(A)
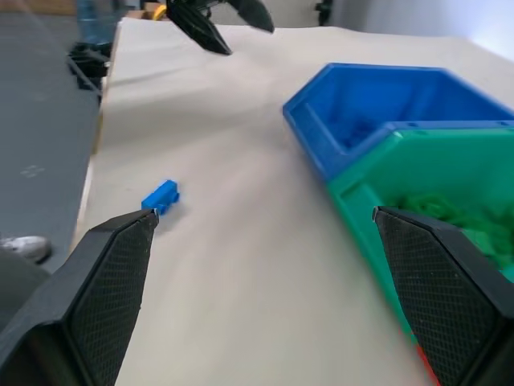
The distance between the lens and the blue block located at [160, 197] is twenty-four centimetres.
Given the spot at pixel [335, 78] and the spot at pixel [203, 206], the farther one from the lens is the spot at pixel [335, 78].
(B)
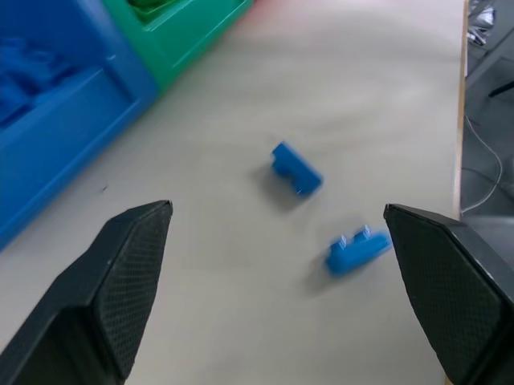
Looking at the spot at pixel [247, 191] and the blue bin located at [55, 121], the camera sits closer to the blue bin located at [55, 121].
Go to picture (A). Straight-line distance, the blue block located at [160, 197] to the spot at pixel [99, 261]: eighteen centimetres.
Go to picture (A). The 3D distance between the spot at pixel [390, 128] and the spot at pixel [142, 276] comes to twenty centimetres.
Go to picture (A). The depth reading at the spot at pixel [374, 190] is twenty-four centimetres.
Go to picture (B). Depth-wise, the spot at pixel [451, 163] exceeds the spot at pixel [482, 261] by fifteen centimetres.
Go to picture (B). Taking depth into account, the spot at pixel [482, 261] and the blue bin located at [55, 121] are fifteen centimetres apart.
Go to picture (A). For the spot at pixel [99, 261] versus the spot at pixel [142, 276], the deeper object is the spot at pixel [142, 276].
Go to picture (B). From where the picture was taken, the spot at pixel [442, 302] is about seven centimetres away.
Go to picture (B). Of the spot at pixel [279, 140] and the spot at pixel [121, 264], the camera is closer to the spot at pixel [121, 264].
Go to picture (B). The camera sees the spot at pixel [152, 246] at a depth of eight centimetres.
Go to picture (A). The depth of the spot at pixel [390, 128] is twenty-two centimetres.
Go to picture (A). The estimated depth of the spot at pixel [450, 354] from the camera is seven centimetres.
